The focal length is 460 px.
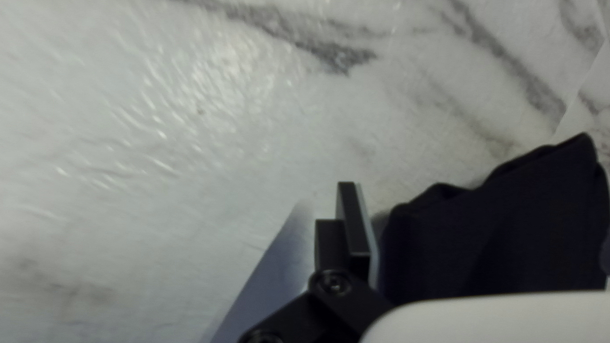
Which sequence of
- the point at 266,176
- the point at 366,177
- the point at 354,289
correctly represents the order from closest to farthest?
1. the point at 354,289
2. the point at 266,176
3. the point at 366,177

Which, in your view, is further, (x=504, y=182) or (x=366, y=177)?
(x=504, y=182)

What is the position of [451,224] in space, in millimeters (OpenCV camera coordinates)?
(65, 24, 205)

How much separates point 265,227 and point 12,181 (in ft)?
0.256

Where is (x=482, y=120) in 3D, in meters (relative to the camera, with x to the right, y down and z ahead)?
(0.085, -0.024, 0.225)

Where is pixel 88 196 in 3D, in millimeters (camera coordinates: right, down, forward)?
(-58, 7, 124)

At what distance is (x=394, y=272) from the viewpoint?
194 millimetres

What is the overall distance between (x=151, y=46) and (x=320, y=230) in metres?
0.068

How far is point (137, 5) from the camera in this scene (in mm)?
122

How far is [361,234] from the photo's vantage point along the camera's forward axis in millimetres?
115

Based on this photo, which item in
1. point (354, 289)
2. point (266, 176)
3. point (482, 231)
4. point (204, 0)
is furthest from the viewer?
point (482, 231)

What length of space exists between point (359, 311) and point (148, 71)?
8.5 centimetres

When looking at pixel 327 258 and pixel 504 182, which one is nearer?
pixel 327 258

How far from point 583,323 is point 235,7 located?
0.385 feet

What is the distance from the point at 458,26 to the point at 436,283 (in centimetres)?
11.0

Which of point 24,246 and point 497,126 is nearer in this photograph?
point 24,246

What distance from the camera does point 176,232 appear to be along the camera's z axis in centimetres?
14.2

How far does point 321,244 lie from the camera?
0.125 meters

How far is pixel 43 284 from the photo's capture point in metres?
0.121

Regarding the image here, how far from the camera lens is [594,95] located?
29.3 centimetres

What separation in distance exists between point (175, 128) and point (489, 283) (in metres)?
0.171

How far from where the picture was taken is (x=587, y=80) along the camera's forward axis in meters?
0.284

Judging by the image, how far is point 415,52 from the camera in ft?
0.617
